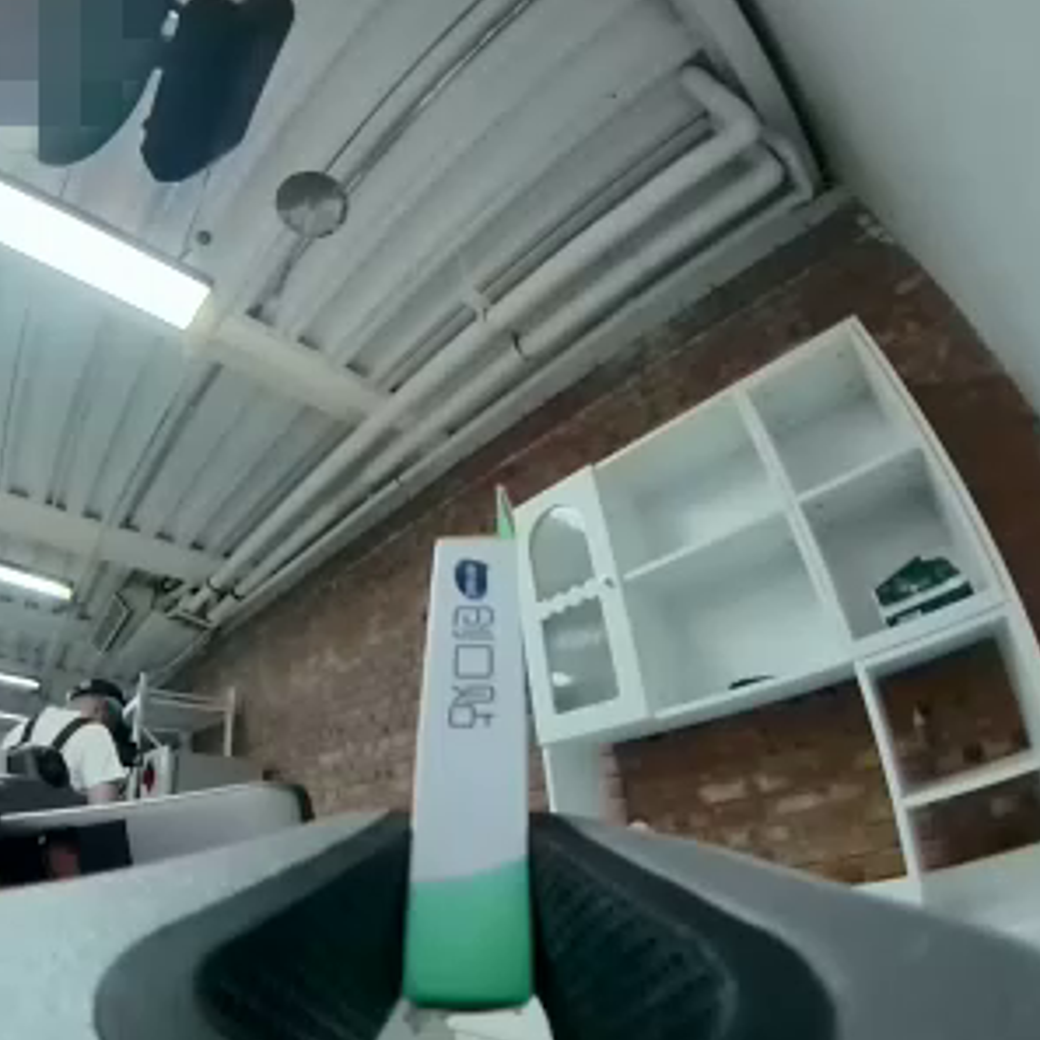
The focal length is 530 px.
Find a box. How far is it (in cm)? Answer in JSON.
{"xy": [467, 775], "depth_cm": 10.7}
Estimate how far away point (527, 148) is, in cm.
153.2
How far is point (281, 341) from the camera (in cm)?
203.6
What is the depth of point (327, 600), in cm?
286.5
